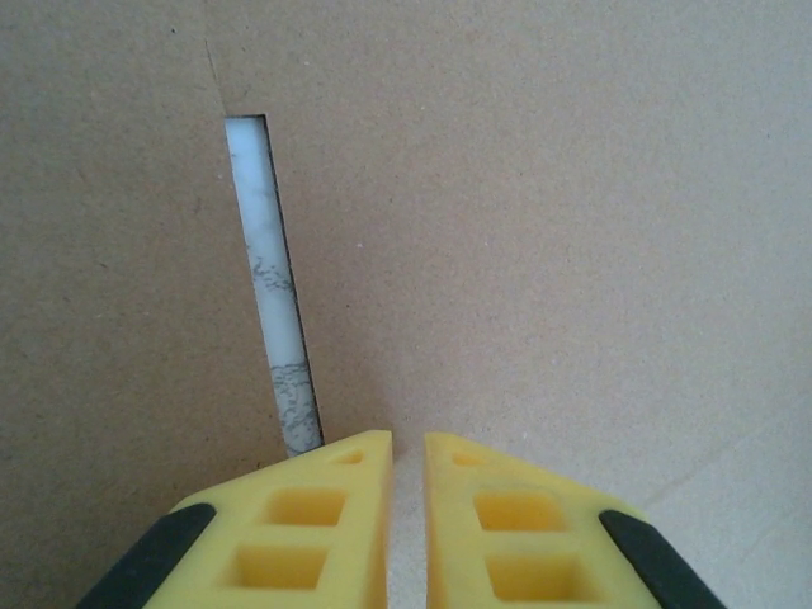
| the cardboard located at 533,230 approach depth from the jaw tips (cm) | 5.0 |
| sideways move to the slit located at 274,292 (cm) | 2.3 left |
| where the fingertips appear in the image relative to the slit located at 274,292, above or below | below |
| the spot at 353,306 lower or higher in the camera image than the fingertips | higher |
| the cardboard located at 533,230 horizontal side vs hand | right |
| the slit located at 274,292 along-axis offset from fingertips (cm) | 0.6 |
